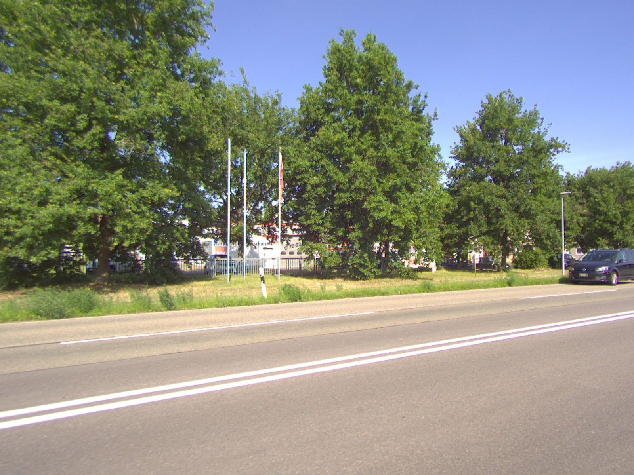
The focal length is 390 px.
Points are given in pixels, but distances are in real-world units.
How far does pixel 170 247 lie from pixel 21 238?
894cm

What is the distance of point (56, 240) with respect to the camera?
12231 millimetres

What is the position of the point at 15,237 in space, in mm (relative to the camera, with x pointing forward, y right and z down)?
(12942, -10101, -3)

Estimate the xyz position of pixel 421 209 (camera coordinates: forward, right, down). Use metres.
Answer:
(21.53, 5.77, -1.45)

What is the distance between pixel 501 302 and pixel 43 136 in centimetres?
1514

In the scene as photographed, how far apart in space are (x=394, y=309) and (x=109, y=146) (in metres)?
14.3

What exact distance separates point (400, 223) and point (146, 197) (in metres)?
12.1

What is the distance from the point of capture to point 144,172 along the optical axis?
15080 mm

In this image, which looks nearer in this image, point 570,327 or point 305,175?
point 570,327

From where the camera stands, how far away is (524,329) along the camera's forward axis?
6.70 m

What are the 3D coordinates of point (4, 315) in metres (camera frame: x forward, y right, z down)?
(8.38, -6.80, 1.63)

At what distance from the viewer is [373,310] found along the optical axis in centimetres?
898

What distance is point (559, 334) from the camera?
6.36 meters

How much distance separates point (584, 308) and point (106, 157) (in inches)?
631

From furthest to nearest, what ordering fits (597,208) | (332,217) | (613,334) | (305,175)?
(597,208) → (332,217) → (305,175) → (613,334)

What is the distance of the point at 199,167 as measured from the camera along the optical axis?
19.3 metres

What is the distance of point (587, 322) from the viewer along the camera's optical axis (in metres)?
7.45

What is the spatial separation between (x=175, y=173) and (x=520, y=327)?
15654mm

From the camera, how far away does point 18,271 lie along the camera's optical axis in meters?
16.6

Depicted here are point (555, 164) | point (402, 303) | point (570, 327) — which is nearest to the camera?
point (570, 327)

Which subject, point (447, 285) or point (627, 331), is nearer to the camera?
point (627, 331)

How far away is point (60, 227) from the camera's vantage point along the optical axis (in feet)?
40.2

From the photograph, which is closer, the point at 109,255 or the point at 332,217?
the point at 109,255
